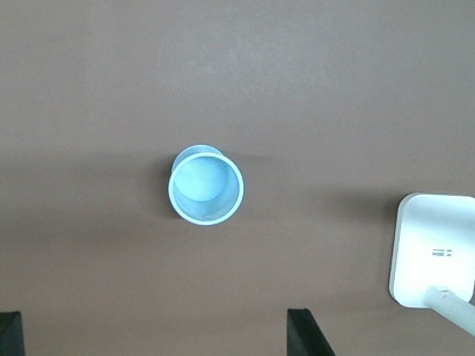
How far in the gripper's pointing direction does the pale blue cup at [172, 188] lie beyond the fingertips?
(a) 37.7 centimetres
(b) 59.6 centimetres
a
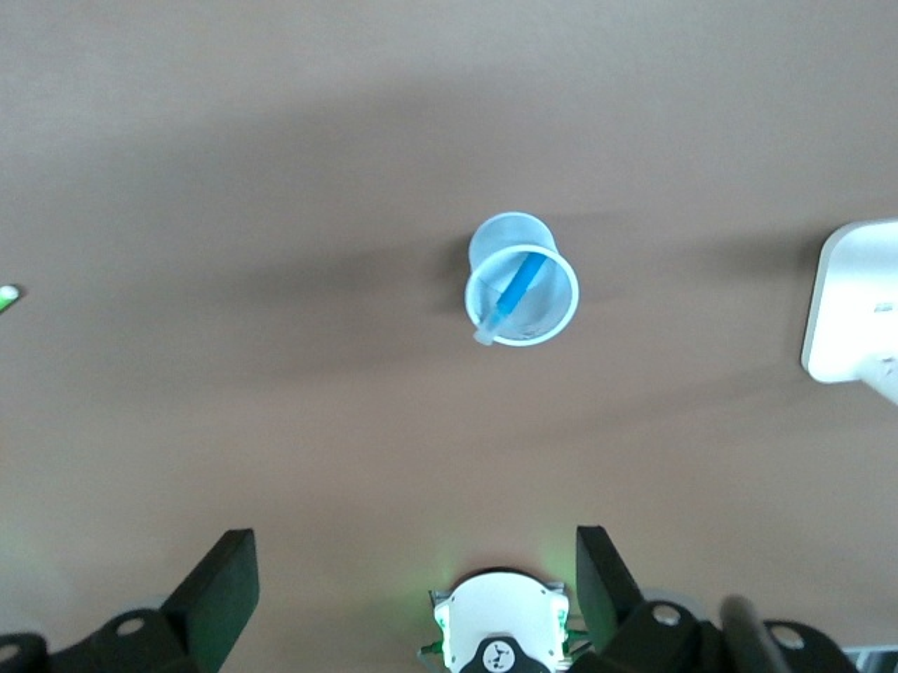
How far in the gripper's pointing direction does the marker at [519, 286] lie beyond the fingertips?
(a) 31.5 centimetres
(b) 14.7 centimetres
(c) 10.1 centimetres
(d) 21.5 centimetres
a
